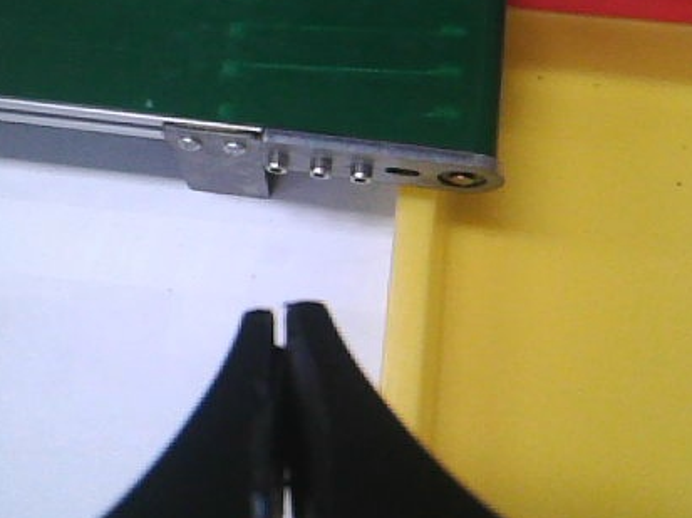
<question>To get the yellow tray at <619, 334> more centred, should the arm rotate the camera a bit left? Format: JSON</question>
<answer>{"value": "no"}</answer>
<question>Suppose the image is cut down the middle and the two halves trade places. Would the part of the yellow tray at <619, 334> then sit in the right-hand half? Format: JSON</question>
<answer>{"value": "no"}</answer>
